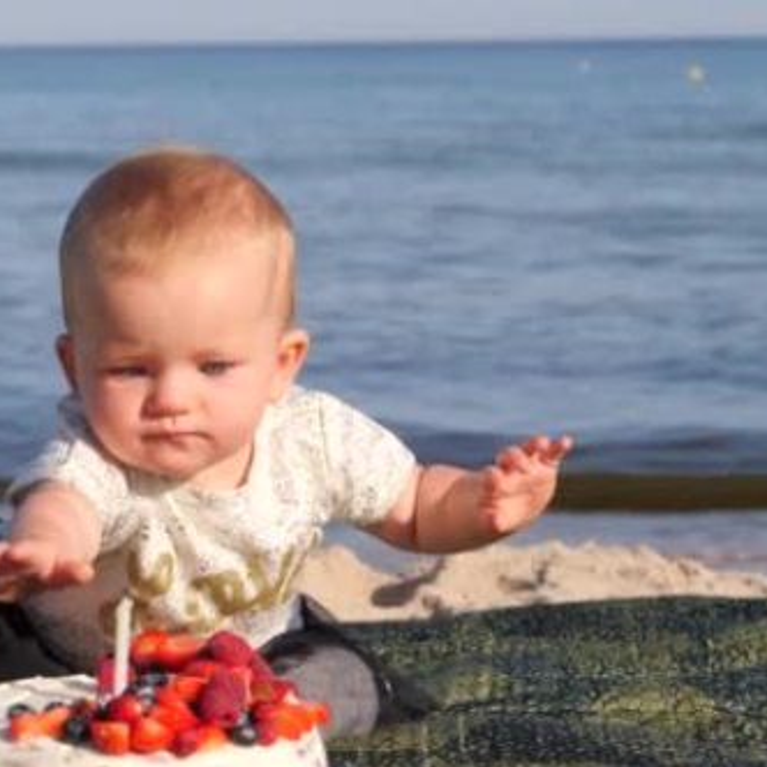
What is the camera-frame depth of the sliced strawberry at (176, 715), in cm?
311.5
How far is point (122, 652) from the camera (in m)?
3.20
